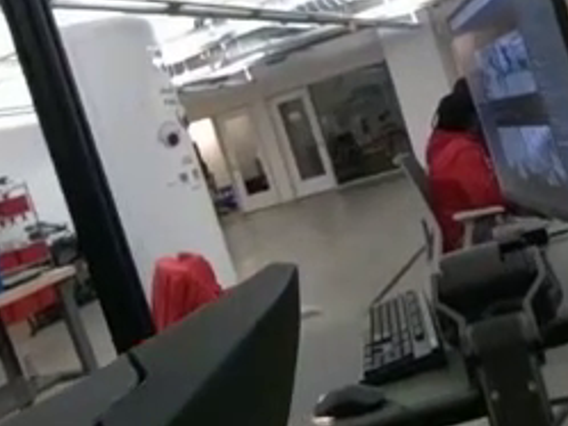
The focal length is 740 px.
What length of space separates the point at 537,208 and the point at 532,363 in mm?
936

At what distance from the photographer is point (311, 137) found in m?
5.448

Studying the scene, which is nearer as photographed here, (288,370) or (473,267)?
(288,370)

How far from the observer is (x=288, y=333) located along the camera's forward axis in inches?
3.95

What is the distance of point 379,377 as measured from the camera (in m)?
1.290

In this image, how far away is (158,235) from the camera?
478.0 cm

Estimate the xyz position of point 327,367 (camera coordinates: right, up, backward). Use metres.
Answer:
(0.089, -0.298, -1.451)

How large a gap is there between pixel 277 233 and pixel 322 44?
1.422 meters

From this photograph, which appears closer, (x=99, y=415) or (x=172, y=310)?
(x=99, y=415)

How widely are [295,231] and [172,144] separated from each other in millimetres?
1080

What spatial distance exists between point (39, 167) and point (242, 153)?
4.948 ft

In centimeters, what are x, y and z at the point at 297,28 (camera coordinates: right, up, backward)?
(11.3, 134.8, -537.7)

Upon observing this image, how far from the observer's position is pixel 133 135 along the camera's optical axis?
4.744 metres

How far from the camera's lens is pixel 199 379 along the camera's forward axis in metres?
0.073

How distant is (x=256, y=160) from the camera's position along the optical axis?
5458 mm

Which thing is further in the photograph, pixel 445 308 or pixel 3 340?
pixel 3 340

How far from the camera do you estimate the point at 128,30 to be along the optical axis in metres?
4.757

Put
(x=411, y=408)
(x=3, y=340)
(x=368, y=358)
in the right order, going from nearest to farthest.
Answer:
1. (x=411, y=408)
2. (x=368, y=358)
3. (x=3, y=340)

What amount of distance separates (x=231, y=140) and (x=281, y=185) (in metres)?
0.488

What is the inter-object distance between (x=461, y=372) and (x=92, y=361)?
142.59 inches

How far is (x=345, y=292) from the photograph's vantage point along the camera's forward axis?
4.904 meters

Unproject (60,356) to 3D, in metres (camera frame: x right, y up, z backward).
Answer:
(-1.378, -0.899, -5.007)

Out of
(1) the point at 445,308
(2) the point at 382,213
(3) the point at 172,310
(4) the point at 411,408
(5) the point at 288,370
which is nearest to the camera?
(5) the point at 288,370
